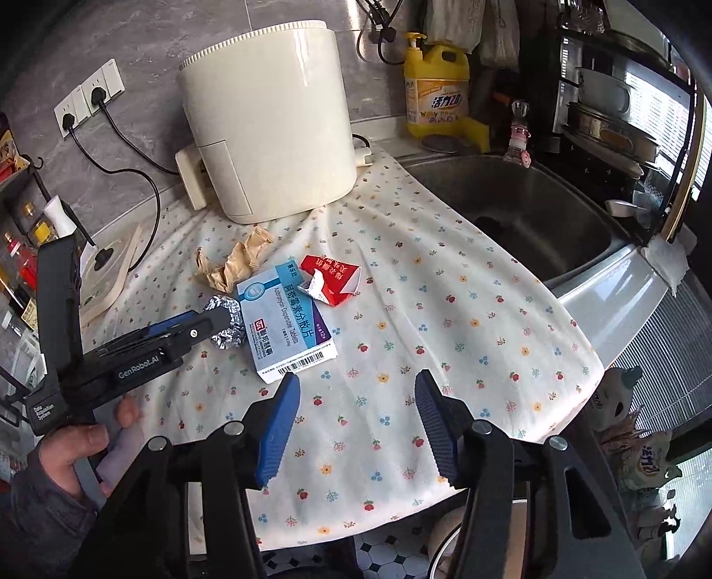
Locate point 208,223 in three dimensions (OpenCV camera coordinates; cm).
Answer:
(-22.6, -12.5, 36.4)

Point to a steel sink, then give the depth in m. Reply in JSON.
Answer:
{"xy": [512, 209], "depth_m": 0.481}

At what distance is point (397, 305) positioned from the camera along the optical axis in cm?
24.2

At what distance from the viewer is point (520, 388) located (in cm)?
17.5

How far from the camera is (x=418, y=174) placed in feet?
1.455

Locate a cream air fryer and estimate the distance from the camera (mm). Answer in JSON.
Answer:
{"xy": [267, 134], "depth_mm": 251}

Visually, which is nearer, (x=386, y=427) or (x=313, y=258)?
(x=386, y=427)

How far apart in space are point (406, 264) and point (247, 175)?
0.706 ft

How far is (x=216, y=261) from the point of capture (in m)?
0.321

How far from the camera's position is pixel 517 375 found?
0.181m

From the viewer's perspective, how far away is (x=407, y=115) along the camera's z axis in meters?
0.467

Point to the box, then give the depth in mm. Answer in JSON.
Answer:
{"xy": [285, 321], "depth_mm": 217}

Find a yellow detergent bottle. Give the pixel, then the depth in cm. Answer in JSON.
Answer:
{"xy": [436, 94], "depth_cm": 40.2}

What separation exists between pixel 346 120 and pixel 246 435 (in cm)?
35.6

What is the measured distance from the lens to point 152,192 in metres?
0.425

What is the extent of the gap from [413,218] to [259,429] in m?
0.284

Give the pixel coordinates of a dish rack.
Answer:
[669, 76]

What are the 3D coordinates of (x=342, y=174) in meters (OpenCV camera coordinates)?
(-0.017, -0.172, 0.333)

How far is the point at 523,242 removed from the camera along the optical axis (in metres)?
0.469

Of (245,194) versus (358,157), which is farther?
(358,157)

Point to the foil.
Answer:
(233,335)

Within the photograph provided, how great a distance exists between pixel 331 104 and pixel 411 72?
27.9 cm

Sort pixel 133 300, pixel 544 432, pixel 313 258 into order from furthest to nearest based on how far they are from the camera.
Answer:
1. pixel 133 300
2. pixel 313 258
3. pixel 544 432
